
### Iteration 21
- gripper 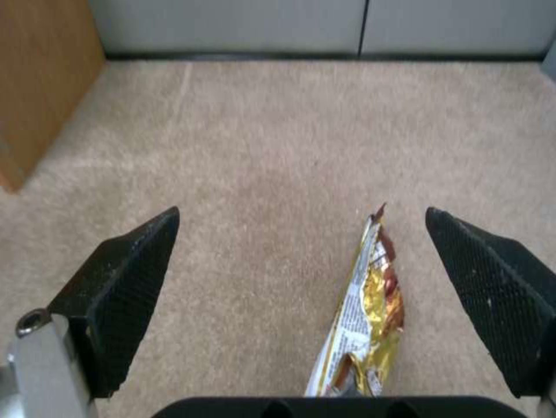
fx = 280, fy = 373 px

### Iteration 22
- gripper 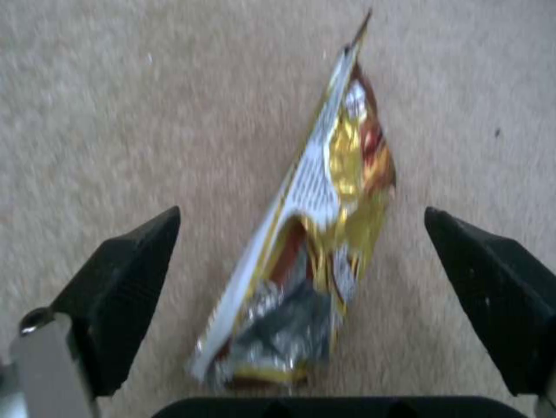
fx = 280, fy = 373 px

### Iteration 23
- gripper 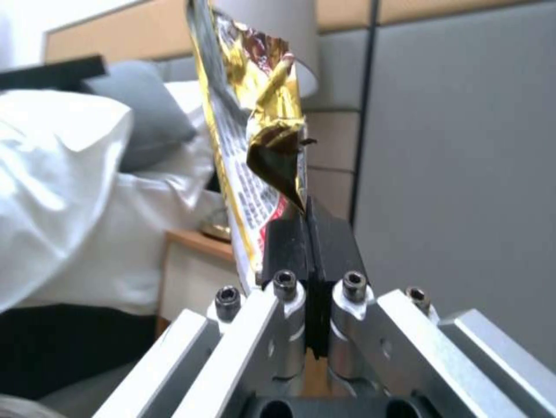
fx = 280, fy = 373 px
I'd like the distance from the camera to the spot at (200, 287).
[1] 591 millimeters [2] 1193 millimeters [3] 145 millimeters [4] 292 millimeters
1
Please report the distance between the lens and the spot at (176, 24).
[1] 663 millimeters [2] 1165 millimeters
2
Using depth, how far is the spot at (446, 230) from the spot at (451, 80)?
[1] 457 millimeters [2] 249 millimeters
2
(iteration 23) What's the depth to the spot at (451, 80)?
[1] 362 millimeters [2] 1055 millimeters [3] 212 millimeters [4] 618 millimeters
4
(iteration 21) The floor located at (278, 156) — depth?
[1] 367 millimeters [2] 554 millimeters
1
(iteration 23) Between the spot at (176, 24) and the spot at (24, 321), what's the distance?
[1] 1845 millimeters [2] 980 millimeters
2
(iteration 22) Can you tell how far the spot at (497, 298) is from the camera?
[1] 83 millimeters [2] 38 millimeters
1
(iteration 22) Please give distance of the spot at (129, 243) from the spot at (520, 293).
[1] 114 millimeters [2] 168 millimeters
1
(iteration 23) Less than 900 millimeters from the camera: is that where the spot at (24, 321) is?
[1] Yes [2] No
1
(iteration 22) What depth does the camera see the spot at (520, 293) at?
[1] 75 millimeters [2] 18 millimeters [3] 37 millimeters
1
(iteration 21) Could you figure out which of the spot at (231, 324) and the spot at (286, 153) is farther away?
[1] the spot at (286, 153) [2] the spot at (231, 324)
1
